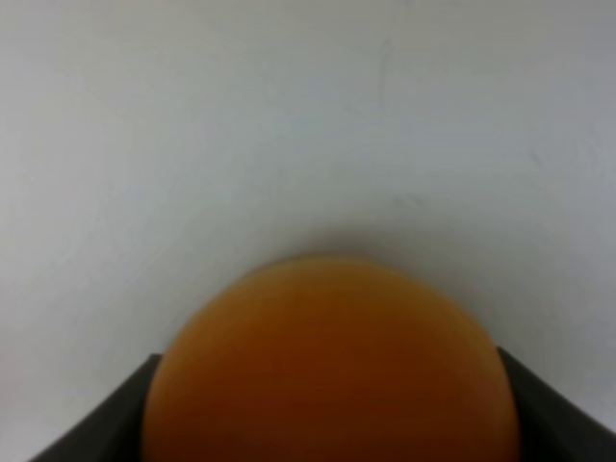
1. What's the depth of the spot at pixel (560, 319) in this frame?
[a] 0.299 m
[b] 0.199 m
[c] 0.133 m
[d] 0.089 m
[c] 0.133 m
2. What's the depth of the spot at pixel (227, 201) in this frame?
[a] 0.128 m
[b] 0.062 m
[a] 0.128 m
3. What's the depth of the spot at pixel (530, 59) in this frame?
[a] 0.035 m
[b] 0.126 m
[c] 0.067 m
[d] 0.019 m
[b] 0.126 m
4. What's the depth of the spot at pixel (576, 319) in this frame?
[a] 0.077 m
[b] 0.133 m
[b] 0.133 m
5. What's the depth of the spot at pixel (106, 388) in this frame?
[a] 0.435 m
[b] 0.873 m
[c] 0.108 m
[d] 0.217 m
[c] 0.108 m
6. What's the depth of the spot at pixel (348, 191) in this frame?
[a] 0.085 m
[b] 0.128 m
[b] 0.128 m
